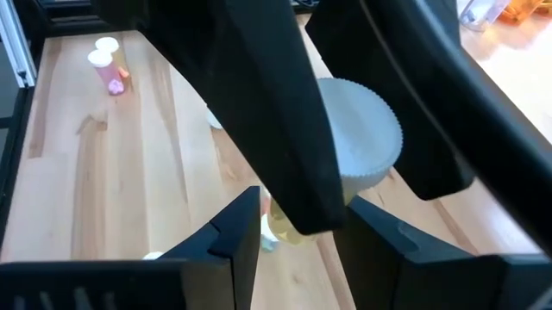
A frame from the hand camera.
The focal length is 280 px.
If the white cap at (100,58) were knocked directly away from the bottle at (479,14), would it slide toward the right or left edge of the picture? left
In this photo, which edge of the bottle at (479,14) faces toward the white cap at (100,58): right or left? left
